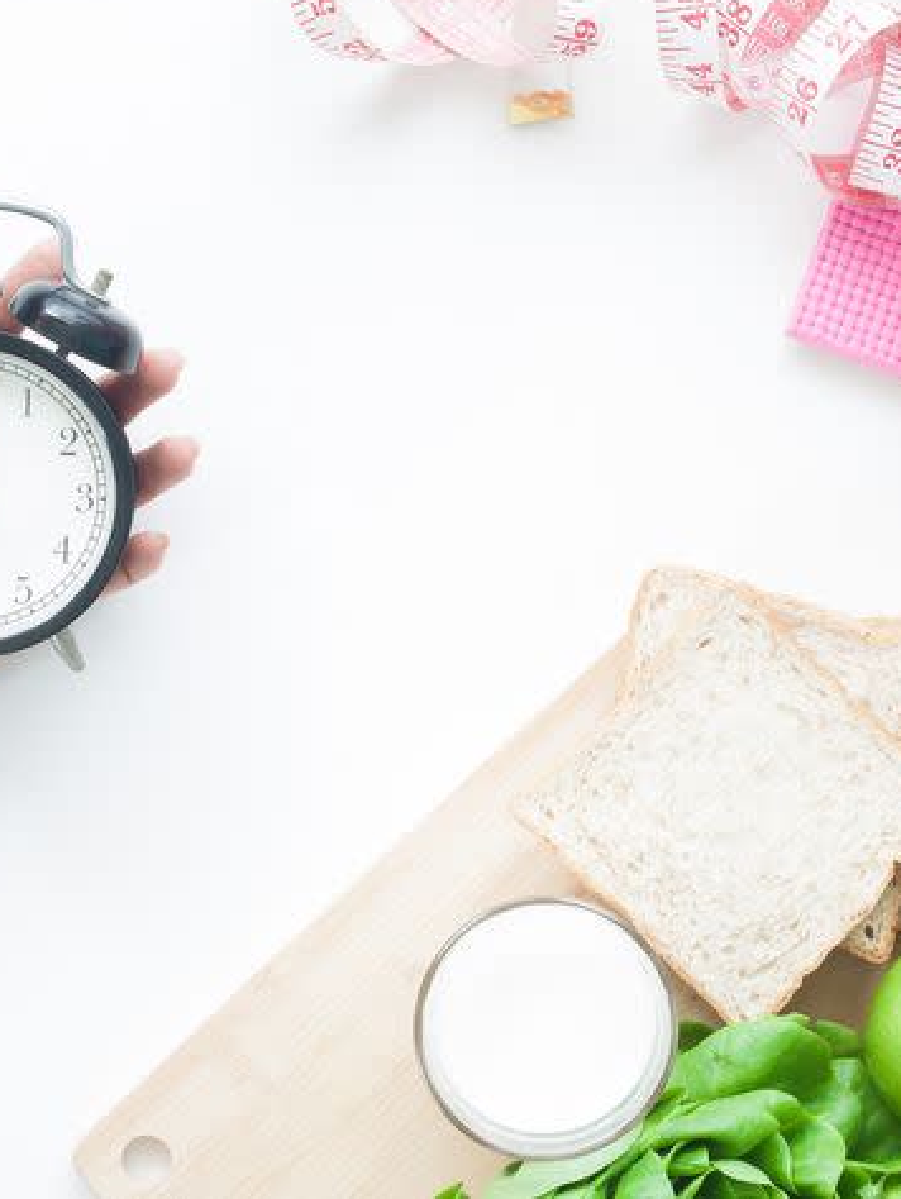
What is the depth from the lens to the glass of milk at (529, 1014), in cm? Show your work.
Edges: (413, 1029), (678, 1029)
Actual size parallel to the image plane ~ 8.9 cm
Size in pixels = 678 - 413 = 265 px
Focal length ~ 3050 px
Distance from the camera = focal length * actual size / size in pixels = 3050 * 8.9 / 265 = 102.4 cm
